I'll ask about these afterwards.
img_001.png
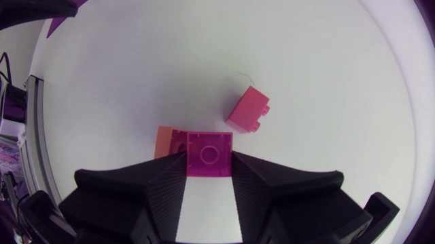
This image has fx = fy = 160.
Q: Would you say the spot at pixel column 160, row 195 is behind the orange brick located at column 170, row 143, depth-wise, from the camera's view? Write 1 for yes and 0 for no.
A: 0
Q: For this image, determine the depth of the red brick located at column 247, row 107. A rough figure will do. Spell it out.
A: Eleven centimetres
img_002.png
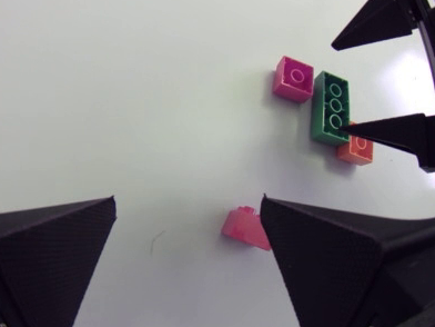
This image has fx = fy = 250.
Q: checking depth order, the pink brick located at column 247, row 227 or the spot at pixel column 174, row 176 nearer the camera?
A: The pink brick located at column 247, row 227
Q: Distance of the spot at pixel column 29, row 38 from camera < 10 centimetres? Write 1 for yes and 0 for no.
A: 0
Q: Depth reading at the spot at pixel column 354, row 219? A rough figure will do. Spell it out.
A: Seven centimetres
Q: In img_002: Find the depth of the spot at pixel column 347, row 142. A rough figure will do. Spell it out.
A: Twenty-one centimetres
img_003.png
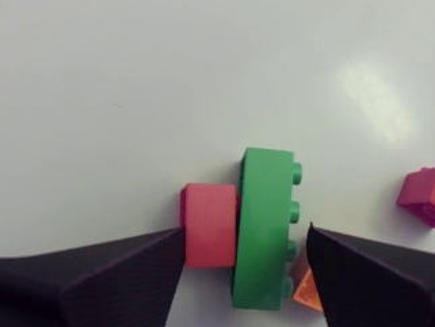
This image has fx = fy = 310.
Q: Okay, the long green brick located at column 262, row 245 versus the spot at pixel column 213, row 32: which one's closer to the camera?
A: The long green brick located at column 262, row 245
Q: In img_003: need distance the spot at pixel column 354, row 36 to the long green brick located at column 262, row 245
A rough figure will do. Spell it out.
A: Thirteen centimetres
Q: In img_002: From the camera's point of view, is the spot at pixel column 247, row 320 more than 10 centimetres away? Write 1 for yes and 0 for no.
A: 1
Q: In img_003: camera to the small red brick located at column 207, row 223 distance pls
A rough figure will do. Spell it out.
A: Twelve centimetres
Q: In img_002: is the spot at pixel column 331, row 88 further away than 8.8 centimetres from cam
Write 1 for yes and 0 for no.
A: 1
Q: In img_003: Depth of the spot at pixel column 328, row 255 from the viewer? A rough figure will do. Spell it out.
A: Ten centimetres
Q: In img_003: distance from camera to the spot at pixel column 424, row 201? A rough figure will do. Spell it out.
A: Twelve centimetres
